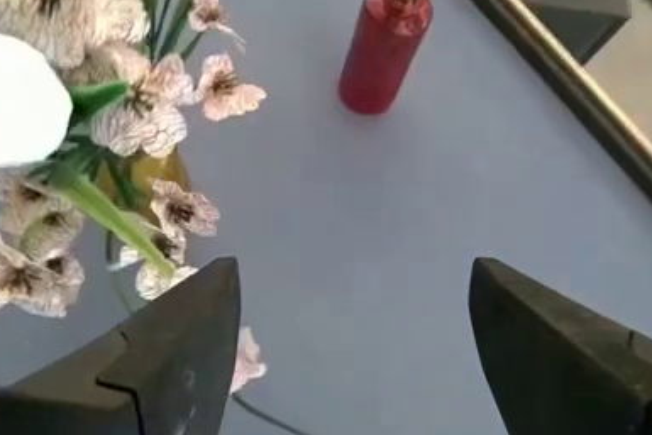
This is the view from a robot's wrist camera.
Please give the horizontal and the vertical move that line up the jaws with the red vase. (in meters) right by 0.052 m / up by 0.035 m
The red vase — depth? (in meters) 0.388 m
